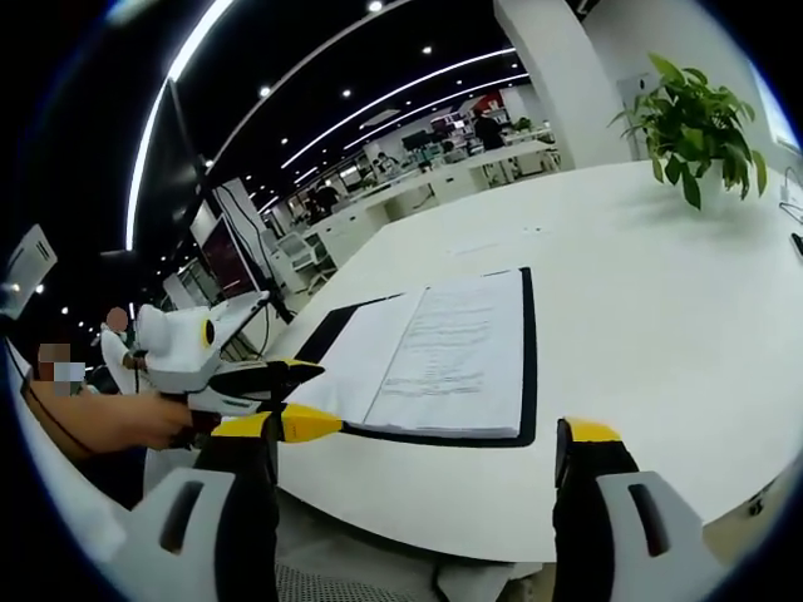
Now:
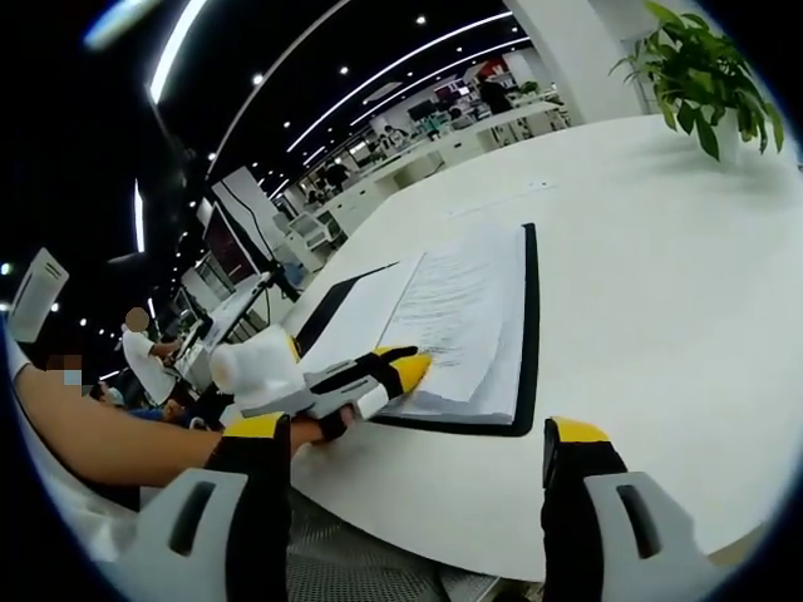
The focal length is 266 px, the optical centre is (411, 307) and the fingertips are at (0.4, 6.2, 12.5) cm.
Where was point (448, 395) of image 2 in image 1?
[455, 415]
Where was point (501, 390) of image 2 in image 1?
[505, 409]
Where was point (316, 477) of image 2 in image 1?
[322, 488]
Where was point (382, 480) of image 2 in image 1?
[392, 489]
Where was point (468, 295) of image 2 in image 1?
[472, 329]
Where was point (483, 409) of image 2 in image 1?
[490, 425]
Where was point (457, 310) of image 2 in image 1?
[462, 342]
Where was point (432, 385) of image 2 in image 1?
[439, 406]
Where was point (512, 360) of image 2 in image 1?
[514, 384]
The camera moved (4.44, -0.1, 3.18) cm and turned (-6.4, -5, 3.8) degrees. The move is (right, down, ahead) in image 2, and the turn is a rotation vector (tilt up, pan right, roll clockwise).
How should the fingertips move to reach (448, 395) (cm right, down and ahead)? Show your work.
Same point in image 1: (455, 415)
Lens distortion: too large to triangulate
Estimated depth ≈ 22.2 cm
Right of the camera ≈ 3.2 cm
Down from the camera ≈ 7.8 cm
Offset = (right, down, depth) - fingertips = (3.2, 7.8, 22.2) - (0.4, 6.2, 12.5) = (2.8, 1.6, 9.7) cm
Between the fingers? no
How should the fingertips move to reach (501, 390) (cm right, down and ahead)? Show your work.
Same point in image 1: (505, 409)
Lens distortion: too large to triangulate
Estimated depth ≈ 19.9 cm
Right of the camera ≈ 7.2 cm
Down from the camera ≈ 6.8 cm
Offset = (right, down, depth) - fingertips = (7.2, 6.8, 19.9) - (0.4, 6.2, 12.5) = (6.8, 0.6, 7.4) cm
Between the fingers? no
